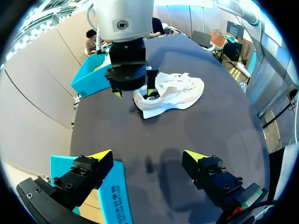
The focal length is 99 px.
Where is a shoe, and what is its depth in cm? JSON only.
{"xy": [176, 93], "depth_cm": 30.3}
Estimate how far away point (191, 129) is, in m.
0.321
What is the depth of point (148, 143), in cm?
33.2
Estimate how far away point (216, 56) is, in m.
1.534
